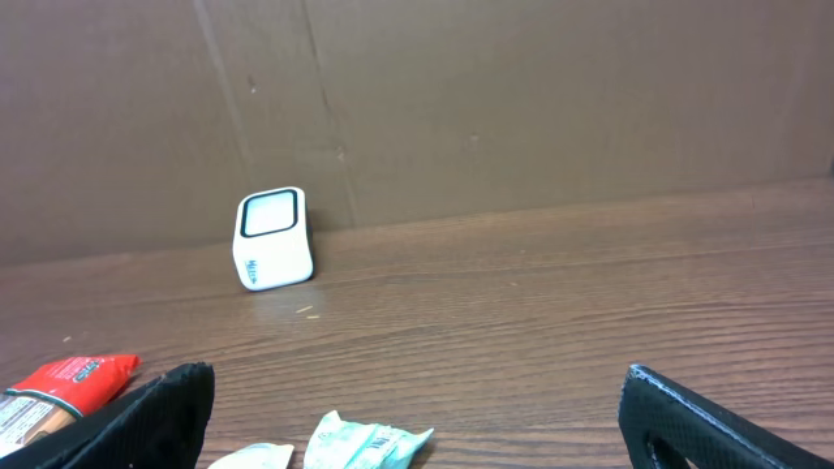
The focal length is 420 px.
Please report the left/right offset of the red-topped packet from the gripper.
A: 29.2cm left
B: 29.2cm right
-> A
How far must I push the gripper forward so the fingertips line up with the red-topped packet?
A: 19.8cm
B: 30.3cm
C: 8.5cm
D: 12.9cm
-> A
